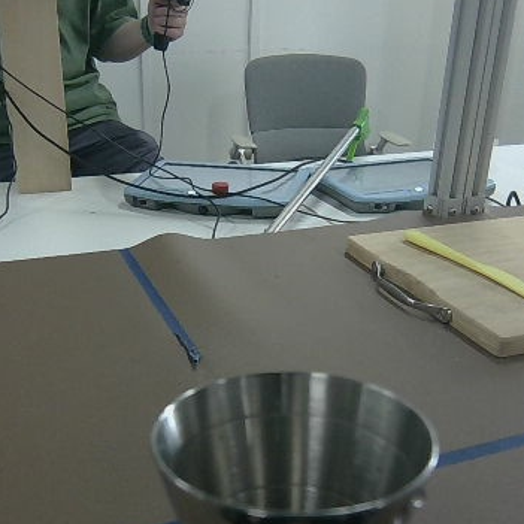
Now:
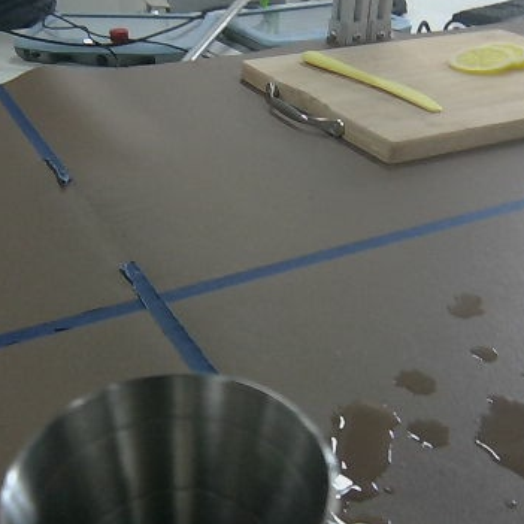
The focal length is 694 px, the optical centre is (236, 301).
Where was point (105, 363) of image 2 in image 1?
out of view
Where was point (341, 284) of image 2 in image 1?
[467, 493]
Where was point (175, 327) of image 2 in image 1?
out of view
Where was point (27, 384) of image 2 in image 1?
out of view
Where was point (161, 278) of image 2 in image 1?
hidden
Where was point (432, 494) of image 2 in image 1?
out of view
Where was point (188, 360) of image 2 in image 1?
out of view
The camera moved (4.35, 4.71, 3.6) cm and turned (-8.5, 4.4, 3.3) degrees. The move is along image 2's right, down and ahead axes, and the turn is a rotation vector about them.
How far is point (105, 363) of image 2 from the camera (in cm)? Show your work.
Match in image 1: out of view, so can't triangulate
Depth ≈ 29.6 cm
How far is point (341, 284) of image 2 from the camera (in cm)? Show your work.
Match in image 1: (467, 493)
Lens distortion: small
Without the rotation = (467, 493) rotated by (8.5, -4.4, -3.3) degrees = (411, 372)
Parallax in y = 372 - 284 = 88 px
Pixels from centre = 372 - 301 = 71 px
Depth = (focal length × move down - pixels from centre × move ahead) / parallax = (694 × 4.71 - 71 × 3.6) / 88 = (3268.74 - 255.6) / 88 = 3013.14 / 88 = 34.2 cm
